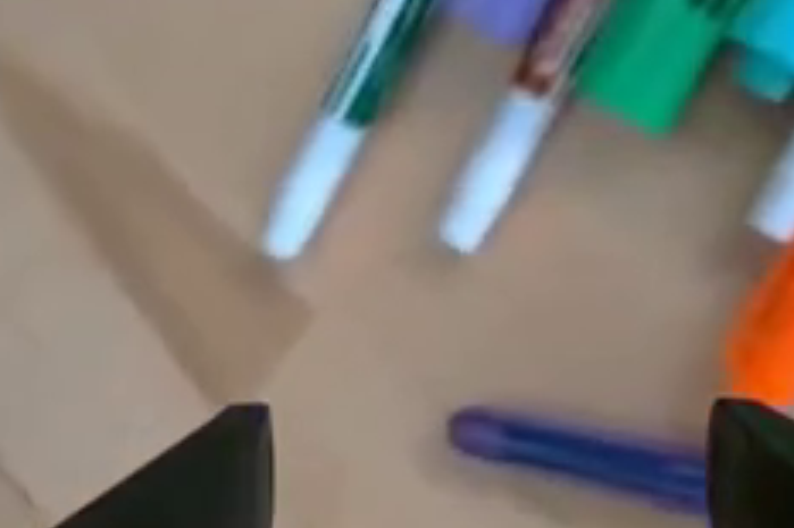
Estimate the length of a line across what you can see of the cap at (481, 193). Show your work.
True span ≈ 3.1 cm
Opposite edges: (450, 247), (536, 100)
Span in pixels = √((536 - 450)² + (247 - 100)²) = 170 px
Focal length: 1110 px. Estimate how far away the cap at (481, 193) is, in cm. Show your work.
Distance from the camera = focal length × true span / span in pixels = 1110 × 3.1 / 170 = 20.2 cm
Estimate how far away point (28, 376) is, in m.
0.251
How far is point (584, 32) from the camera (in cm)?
19.1
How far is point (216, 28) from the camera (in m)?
0.225
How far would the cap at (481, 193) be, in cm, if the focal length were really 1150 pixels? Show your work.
Distance from the camera = focal length × true span / span in pixels = 1150 × 3.1 / 170 = 21.0 cm
